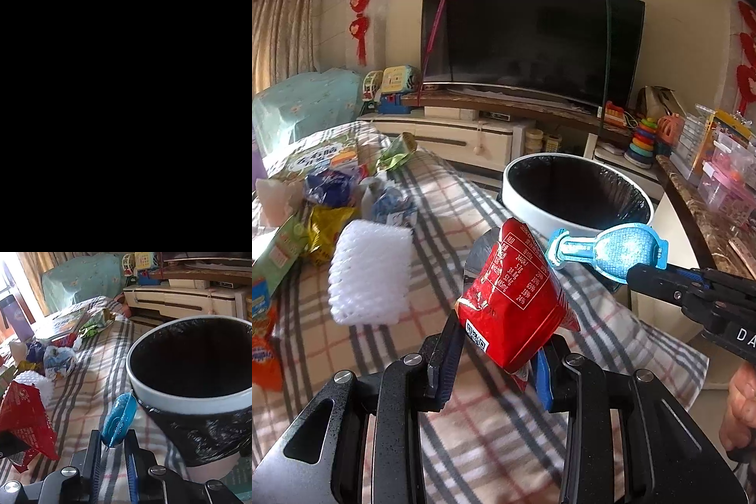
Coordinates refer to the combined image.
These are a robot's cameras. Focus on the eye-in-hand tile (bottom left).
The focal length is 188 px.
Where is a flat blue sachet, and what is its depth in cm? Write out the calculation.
Location: (117, 418)
Opposite edges: (106, 446), (131, 393)
Apparent span = sqrt((131 - 106)**2 + (446 - 393)**2) = 59 px
True span ~ 3.8 cm
Distance from the camera = focal length * true span / apparent span = 188 * 3.8 / 59 = 12.1 cm
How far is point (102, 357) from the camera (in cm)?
32.3
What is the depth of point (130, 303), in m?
1.69
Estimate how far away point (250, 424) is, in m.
0.15
